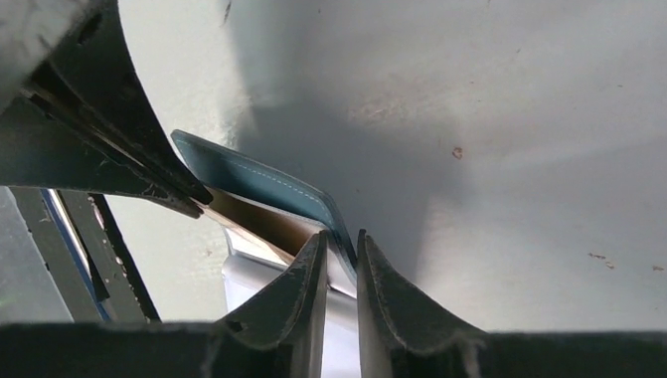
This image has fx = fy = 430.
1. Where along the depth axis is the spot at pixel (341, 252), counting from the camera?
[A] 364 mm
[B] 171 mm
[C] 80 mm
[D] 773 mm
[B]
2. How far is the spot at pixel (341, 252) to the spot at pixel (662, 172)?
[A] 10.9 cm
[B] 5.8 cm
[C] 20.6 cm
[A]
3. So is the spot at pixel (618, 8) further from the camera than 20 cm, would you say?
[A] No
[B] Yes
[A]
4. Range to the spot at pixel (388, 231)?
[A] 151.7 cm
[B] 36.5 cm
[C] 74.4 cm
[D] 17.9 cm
[D]
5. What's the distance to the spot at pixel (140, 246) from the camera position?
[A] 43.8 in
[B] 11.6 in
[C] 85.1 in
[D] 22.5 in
[B]
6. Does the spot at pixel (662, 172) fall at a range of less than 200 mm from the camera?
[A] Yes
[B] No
[A]
